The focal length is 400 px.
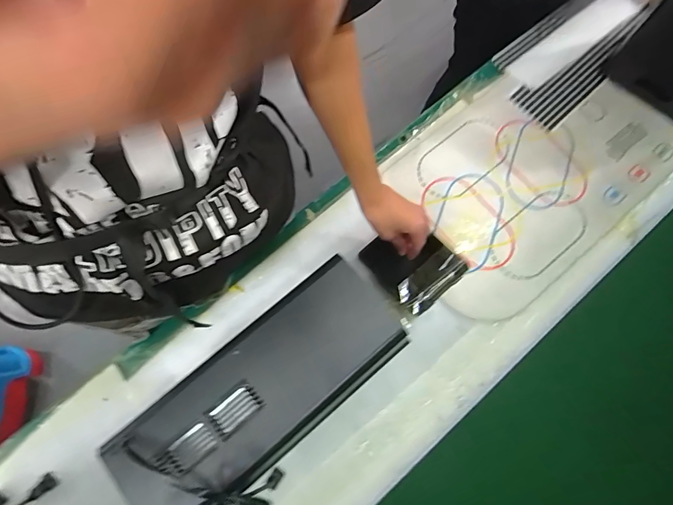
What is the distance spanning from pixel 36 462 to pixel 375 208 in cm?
61.8

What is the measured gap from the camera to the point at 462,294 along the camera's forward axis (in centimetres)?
68.0

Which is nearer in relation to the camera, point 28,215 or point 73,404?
point 28,215

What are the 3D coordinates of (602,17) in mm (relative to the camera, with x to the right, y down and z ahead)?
(597, -527, 902)

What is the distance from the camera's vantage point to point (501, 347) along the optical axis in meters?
0.65

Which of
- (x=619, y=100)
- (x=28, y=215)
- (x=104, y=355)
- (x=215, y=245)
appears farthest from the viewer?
(x=104, y=355)

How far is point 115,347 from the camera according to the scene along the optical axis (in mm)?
1533

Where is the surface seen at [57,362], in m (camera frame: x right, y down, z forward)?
(-0.981, 0.385, 1.413)

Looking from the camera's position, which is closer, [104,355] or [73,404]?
[73,404]

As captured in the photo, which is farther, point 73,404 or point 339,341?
point 73,404

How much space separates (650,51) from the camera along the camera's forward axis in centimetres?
76.6

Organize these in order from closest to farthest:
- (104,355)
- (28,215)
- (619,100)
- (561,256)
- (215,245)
(28,215) < (215,245) < (561,256) < (619,100) < (104,355)

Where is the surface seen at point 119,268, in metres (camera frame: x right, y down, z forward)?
(-0.195, 0.014, 0.362)

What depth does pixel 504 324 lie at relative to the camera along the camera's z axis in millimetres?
681

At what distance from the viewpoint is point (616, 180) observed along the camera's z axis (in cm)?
73.0

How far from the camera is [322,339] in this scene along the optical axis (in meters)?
0.49

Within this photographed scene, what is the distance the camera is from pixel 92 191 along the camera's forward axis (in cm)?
25.6

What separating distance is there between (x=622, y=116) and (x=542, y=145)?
0.19m

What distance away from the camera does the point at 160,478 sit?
1.376ft

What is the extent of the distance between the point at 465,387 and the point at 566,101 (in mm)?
657

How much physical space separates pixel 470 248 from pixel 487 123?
0.26 m

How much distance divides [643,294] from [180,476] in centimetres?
127.6

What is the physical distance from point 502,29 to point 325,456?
90.2 centimetres
